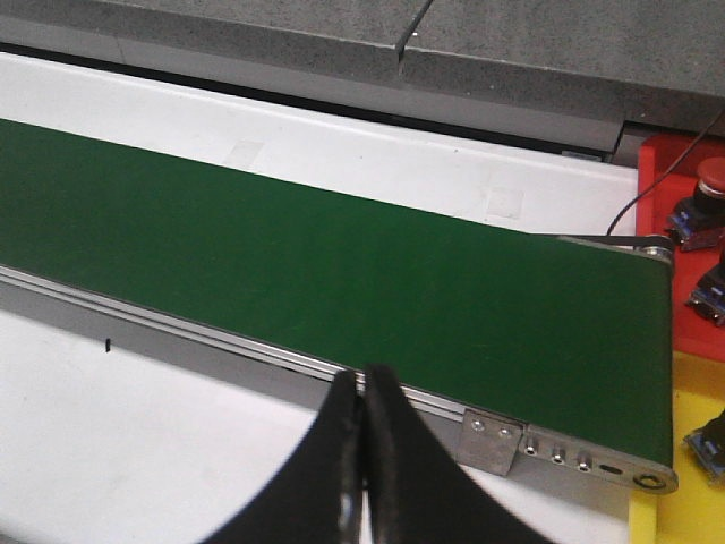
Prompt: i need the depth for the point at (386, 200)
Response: 54 centimetres.

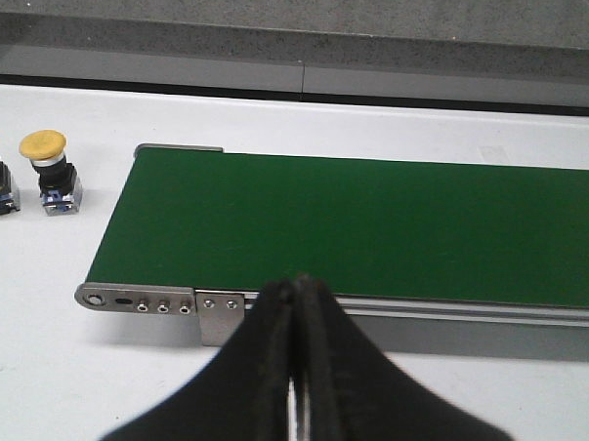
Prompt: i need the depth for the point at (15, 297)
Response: 40 centimetres.

